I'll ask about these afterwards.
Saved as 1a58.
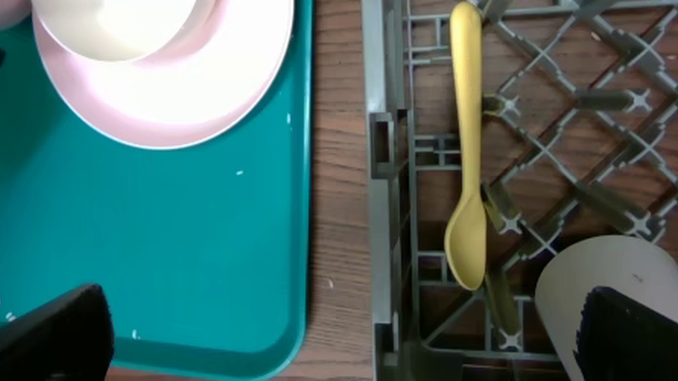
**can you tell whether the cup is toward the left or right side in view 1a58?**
Right

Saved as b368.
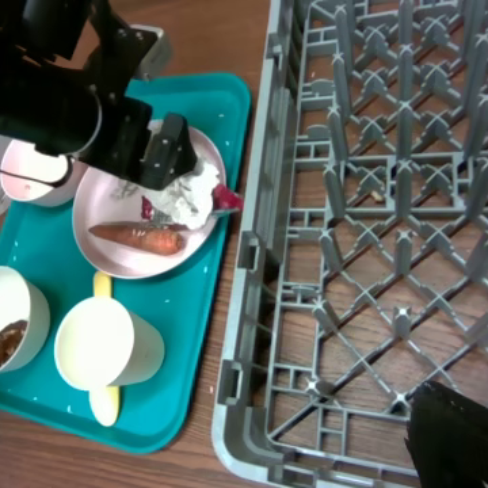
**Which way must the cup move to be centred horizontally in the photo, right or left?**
Right

